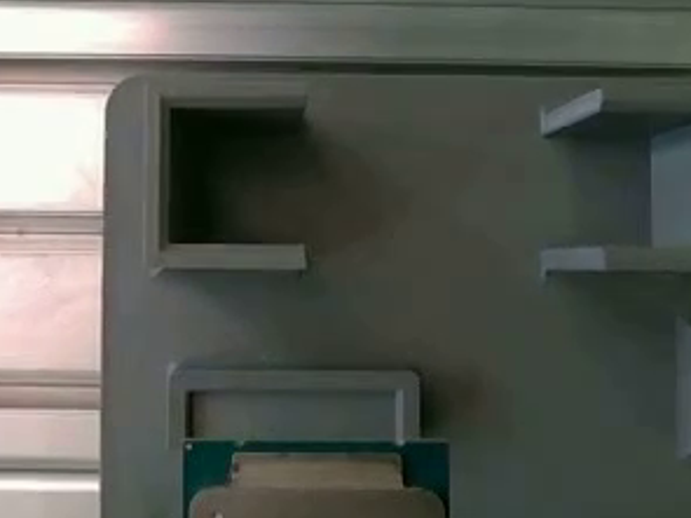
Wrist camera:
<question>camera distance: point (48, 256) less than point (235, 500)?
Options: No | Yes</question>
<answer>No</answer>
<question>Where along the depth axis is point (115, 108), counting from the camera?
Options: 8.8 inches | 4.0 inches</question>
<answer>8.8 inches</answer>
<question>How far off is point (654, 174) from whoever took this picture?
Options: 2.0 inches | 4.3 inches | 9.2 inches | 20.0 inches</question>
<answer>9.2 inches</answer>
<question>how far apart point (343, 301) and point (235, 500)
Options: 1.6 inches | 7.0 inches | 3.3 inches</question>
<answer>3.3 inches</answer>
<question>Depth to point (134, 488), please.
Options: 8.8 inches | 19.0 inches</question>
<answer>8.8 inches</answer>
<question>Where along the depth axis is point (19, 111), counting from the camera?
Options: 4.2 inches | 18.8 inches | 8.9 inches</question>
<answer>8.9 inches</answer>
